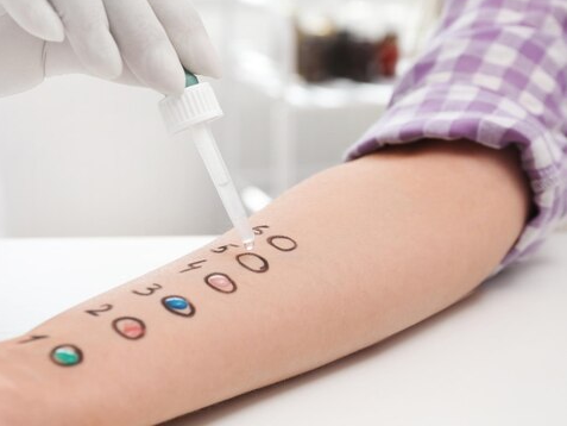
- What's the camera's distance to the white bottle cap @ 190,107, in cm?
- 49.1 cm
